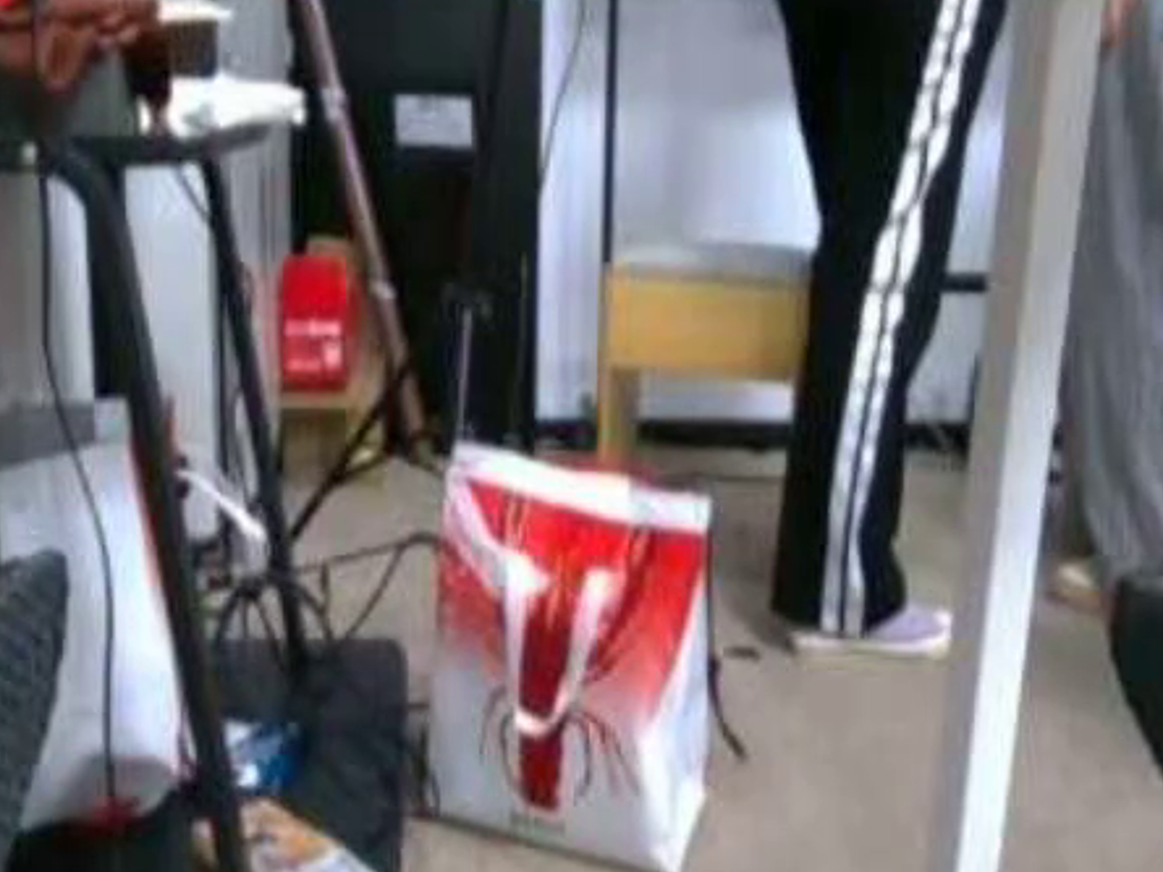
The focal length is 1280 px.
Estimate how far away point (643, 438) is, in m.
2.892
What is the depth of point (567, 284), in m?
2.922
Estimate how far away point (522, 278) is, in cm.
282.8
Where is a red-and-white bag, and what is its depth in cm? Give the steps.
Pixel: (572, 653)
Opposite edges: (433, 653), (711, 667)
Span in the image = √((711 − 433)² + (667 − 653)²) = 278 px
Real span ≈ 29.7 cm
Depth = focal length × real span ÷ span in the image = 1280 × 29.7 ÷ 278 = 136.7 cm
